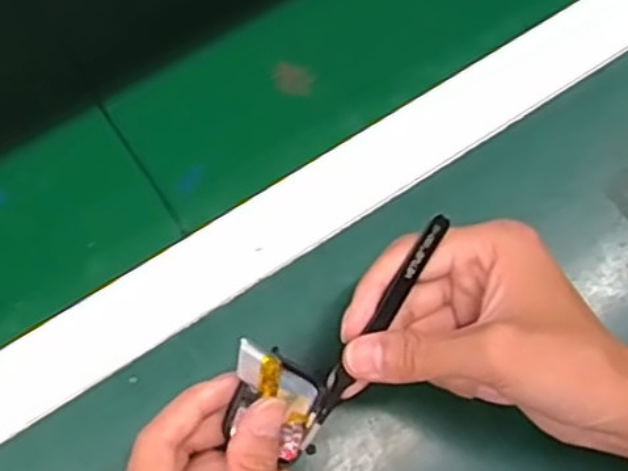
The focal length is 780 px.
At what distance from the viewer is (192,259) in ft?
1.352

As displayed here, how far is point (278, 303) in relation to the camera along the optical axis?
409mm

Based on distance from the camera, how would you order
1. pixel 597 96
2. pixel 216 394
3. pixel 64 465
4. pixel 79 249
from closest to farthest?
pixel 216 394, pixel 64 465, pixel 79 249, pixel 597 96

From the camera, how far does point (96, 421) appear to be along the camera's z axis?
1.252ft

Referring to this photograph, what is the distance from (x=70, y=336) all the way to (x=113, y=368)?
29mm

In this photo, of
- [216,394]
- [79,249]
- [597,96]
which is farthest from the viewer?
[597,96]

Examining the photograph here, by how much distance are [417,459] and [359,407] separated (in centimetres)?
3.8

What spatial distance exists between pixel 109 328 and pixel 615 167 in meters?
0.291

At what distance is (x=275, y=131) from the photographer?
45.0cm

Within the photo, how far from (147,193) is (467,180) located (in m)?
0.175

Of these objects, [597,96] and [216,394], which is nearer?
[216,394]

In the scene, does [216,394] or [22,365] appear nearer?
[216,394]

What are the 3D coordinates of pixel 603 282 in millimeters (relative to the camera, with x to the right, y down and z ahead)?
(154, 26, 426)

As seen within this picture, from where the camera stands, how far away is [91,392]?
386 millimetres

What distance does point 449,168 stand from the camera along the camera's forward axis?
435 millimetres

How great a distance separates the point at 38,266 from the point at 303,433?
0.594 ft

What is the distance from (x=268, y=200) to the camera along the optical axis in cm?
42.9

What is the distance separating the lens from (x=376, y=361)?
329 mm

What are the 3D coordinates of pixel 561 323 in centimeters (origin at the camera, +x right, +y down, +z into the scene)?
(10.2, 3.7, 32.7)

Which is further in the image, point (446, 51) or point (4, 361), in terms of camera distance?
point (446, 51)

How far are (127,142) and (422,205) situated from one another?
167 mm

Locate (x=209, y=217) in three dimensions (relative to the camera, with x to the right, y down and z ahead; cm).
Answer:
(-5.8, -1.0, 42.7)

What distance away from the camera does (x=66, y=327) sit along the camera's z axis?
0.397 meters
